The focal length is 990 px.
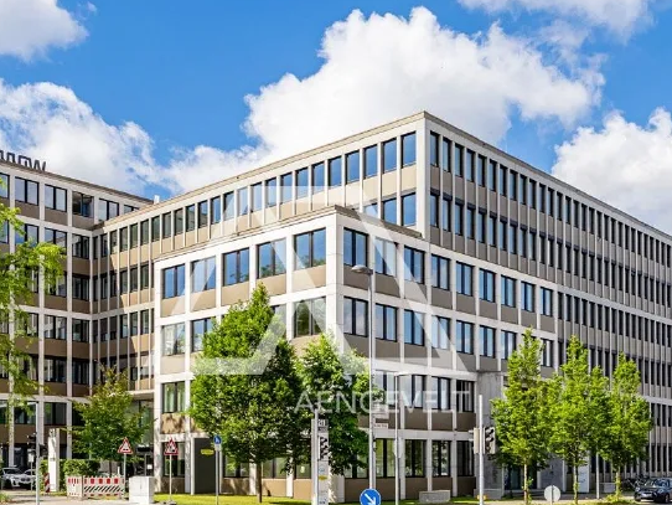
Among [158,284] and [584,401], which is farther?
[158,284]

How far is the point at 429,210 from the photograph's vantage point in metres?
54.1

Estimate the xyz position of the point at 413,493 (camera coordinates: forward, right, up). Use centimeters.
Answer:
(5140, 408, -1264)

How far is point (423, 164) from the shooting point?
5394 cm

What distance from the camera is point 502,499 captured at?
54.1 metres

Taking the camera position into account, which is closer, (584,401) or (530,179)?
(584,401)

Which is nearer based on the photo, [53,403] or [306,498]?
[306,498]

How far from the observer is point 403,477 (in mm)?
50774

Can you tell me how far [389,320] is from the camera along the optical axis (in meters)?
50.6

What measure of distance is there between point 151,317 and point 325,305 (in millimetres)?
25875

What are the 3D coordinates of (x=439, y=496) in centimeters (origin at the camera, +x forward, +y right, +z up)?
(4933, 522, -1231)

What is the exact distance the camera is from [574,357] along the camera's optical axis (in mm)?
51827

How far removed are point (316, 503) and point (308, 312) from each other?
48.2 ft

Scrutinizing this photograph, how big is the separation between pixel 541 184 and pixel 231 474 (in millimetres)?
29987

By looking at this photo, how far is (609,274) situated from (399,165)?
29.6 m

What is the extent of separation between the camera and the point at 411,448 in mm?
51603

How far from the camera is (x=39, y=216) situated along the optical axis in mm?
76934

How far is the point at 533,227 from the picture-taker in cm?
6656

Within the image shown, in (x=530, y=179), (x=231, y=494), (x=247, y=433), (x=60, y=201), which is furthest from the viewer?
(x=60, y=201)

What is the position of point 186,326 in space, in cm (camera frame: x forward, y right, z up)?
(5682, -867, -431)

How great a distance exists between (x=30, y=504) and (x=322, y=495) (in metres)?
13.9

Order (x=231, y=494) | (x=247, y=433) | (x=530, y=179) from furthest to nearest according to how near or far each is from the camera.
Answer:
(x=530, y=179) > (x=231, y=494) > (x=247, y=433)

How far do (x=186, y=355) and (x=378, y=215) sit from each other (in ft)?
44.8
